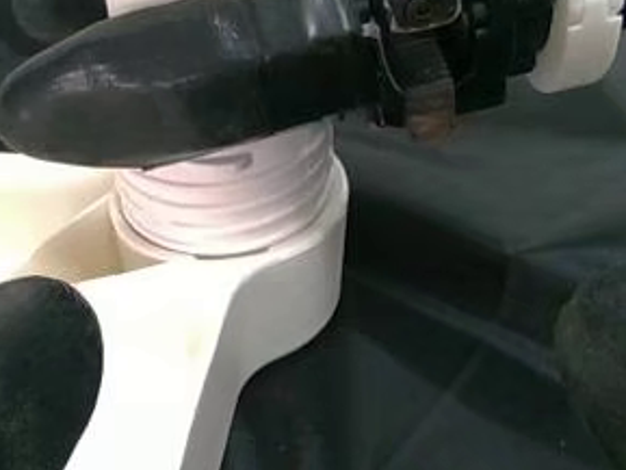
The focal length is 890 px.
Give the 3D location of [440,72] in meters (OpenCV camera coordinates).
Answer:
(0.021, -0.027, 0.151)

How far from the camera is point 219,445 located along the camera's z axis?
185 mm

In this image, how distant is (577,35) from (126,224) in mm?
106

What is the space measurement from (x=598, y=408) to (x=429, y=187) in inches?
6.99

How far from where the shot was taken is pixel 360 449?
19.7cm

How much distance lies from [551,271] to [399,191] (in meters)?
0.051

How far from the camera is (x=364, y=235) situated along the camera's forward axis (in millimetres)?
252

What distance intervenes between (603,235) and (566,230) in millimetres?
10

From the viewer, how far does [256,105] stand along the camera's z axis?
152 mm

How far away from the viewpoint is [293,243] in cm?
19.9

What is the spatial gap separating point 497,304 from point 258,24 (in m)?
0.115

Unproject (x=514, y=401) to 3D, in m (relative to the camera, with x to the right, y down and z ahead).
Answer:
(0.047, 0.039, 0.208)

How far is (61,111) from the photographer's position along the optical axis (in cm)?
15.2

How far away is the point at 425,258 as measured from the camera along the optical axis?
0.245 meters

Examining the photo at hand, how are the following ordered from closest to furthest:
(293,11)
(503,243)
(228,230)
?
(293,11)
(228,230)
(503,243)

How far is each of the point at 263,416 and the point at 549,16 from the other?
108 millimetres

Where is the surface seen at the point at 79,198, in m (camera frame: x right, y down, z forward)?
(-0.060, -0.009, 0.222)

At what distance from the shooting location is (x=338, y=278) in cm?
22.0

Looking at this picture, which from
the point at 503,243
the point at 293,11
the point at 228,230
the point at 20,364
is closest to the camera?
the point at 20,364

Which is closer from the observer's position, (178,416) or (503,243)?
(178,416)

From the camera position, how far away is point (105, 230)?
0.700 ft

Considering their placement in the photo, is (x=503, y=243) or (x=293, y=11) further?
(x=503, y=243)

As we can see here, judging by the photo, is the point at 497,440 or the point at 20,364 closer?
the point at 20,364
